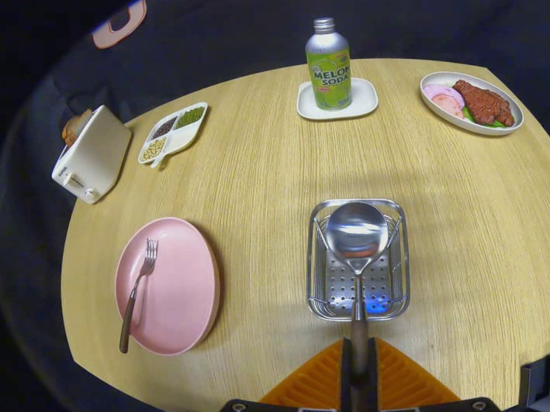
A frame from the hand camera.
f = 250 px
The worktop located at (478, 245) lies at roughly 21.4 cm from the camera.
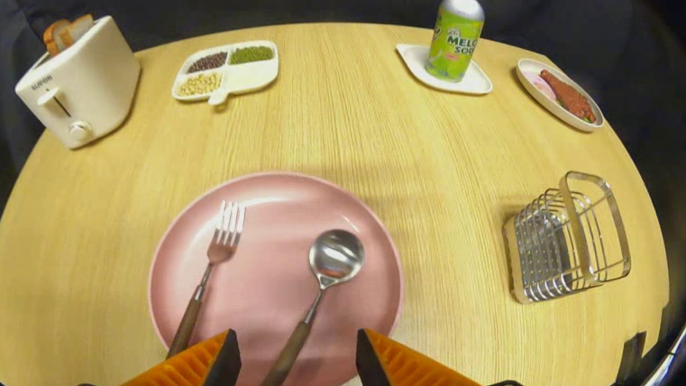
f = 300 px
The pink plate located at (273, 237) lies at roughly 25.5 cm from the camera.
